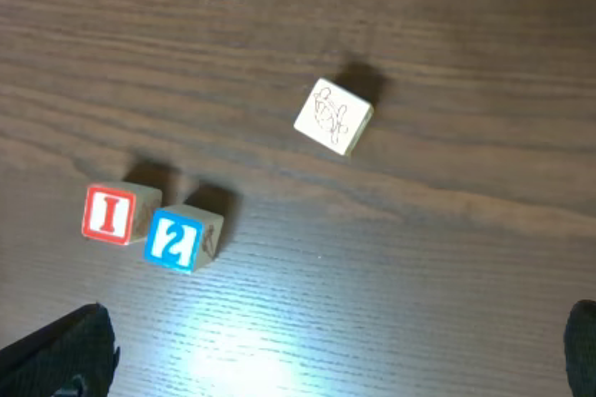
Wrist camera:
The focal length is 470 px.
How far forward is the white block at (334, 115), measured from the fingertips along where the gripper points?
~15.6cm
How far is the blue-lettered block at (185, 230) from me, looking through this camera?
~25.2cm
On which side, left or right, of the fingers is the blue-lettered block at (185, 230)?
left
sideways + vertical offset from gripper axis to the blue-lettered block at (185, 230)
left by 8.1cm; down by 6.4cm
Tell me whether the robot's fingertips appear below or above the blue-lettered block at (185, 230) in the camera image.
below
